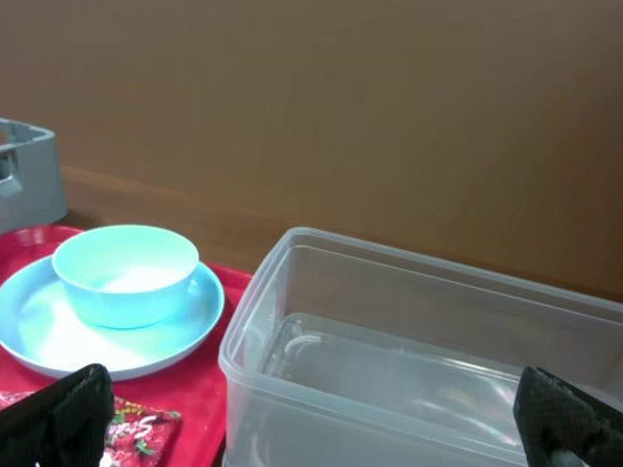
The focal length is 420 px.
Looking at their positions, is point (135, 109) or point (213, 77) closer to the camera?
point (213, 77)

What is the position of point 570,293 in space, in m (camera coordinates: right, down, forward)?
(0.209, 0.049, 0.336)

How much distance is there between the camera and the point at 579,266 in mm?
573

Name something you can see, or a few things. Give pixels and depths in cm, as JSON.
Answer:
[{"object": "tub", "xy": [448, 363], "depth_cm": 37.5}]

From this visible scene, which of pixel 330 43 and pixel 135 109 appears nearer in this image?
pixel 330 43

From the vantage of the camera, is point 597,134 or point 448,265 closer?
point 448,265

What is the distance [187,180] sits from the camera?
63.8 centimetres

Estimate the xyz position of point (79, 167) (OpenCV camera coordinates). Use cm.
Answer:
(-36.6, -10.4, 66.5)

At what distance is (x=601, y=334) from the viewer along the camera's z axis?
0.337 meters

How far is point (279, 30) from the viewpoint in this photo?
0.526 metres

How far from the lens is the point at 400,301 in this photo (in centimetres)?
36.6

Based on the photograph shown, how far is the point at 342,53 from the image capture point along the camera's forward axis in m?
0.523

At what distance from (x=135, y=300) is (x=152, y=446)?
11.0 centimetres

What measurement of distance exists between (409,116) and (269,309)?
343mm

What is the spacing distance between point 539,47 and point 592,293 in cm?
33.7

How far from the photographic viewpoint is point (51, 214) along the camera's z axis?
49.5 centimetres

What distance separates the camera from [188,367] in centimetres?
33.5

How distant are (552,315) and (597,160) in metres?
0.282
